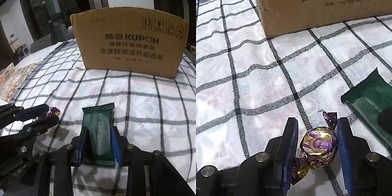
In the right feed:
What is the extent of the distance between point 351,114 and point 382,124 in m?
0.034

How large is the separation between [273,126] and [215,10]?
0.279m

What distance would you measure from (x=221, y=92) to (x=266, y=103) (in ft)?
0.181

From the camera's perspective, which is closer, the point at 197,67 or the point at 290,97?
the point at 290,97

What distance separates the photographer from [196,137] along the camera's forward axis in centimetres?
16.4

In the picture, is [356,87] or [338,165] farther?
[356,87]

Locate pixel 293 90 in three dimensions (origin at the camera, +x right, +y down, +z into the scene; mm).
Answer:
(0, -7, 185)

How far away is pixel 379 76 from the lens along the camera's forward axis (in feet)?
0.544

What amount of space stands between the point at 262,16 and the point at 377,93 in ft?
0.517

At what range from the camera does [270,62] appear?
21.1 cm

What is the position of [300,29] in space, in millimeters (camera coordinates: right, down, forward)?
(8, -93, 236)

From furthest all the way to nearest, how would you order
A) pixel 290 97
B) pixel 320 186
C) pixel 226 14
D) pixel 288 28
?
1. pixel 226 14
2. pixel 288 28
3. pixel 290 97
4. pixel 320 186

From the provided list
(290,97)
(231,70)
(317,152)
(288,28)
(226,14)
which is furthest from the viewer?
(226,14)

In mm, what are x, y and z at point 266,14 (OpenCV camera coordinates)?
(-35, -99, 202)

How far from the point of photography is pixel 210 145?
0.158 m

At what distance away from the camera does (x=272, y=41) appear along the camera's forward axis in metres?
0.233

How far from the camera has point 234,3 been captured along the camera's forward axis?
1.045 feet

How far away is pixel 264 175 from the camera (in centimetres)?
7.6

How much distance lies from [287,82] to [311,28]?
0.328ft

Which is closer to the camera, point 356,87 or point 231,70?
point 356,87

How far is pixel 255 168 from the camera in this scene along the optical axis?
7.6cm

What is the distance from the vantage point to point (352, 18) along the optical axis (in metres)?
0.245

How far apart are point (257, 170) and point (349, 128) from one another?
2.28 inches
